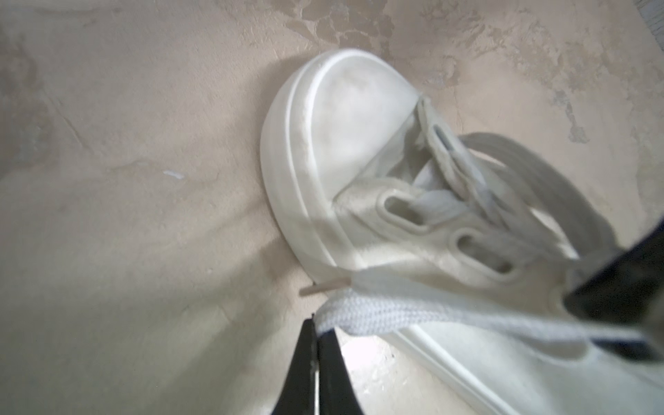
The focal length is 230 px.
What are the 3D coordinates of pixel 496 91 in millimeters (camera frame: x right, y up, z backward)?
(157, 90, -205)

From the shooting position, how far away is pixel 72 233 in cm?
9.9

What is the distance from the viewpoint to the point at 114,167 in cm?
10.9

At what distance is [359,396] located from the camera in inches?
4.76

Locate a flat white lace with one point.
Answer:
(395, 313)

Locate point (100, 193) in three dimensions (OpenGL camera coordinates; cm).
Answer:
(-9.8, 0.3, -10.5)

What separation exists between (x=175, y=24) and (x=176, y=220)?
4.09 inches

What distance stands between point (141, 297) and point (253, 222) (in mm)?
56

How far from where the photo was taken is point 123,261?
0.337ft

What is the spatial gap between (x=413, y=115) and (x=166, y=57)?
0.433ft

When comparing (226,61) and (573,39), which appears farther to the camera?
(573,39)

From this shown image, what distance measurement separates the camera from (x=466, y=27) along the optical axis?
210mm

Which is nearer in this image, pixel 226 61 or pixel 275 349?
pixel 275 349

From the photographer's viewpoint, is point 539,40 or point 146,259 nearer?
point 146,259

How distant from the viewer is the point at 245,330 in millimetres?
112

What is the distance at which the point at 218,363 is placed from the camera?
106 millimetres

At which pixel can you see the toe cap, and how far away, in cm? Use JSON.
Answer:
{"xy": [345, 126], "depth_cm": 9.8}

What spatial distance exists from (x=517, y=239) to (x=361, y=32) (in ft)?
0.53

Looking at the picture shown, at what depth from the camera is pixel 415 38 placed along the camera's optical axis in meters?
0.19
